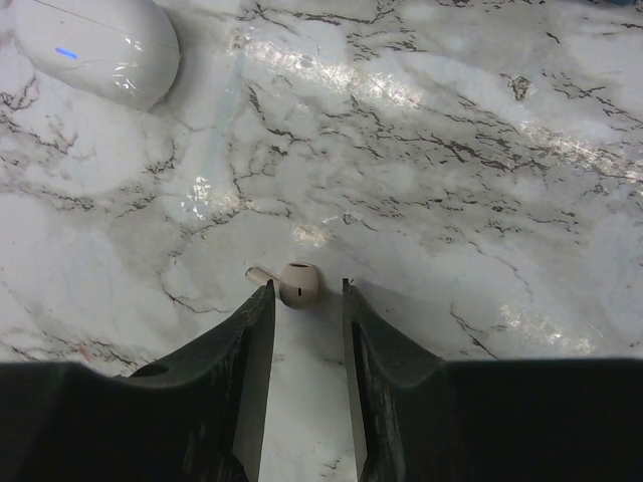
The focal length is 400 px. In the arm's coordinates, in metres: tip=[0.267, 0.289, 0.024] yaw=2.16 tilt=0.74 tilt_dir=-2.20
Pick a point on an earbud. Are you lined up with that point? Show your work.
Earbud: at (297, 281)
Spot straight below the gripper: (313, 290)
Offset right in the image ≈ -0.006 m
Offset up in the image ≈ 0.003 m
Image right, in the arm's axes = (cos(yaw), sin(yaw)) = (cos(2.16), sin(2.16)) = (-0.556, 0.831)
Image up, in the arm's axes = (-sin(yaw), cos(yaw)) = (-0.831, -0.556)
Move = offset right · image right + offset up · image up = -0.006 · (-0.556, 0.831) + 0.003 · (-0.831, -0.556) = (0.001, -0.007) m
New position = tip + move = (0.267, 0.289) + (0.001, -0.007) = (0.268, 0.282) m
Length of the move = √(0.001² + (-0.007)²) = 0.007 m
Lined up (within 0.02 m)? 0.007 < 0.02, so yes
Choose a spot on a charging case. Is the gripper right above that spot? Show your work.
Charging case: at (113, 49)
Spot straight below the gripper: (313, 290)
Offset right in the image ≈ -0.065 m
Offset up in the image ≈ 0.089 m
Image right, in the arm's axes = (cos(yaw), sin(yaw)) = (cos(2.16), sin(2.16)) = (-0.556, 0.831)
Image up, in the arm's axes = (-sin(yaw), cos(yaw)) = (-0.831, -0.556)
Move = offset right · image right + offset up · image up = -0.065 · (-0.556, 0.831) + 0.089 · (-0.831, -0.556) = (-0.038, -0.103) m
New position = tip + move = (0.267, 0.289) + (-0.038, -0.103) = (0.229, 0.186) m
Length of the move = √((-0.038)² + (-0.103)²) = 0.110 m
Lined up (within 0.02 m)? 0.110 ≥ 0.02, so no
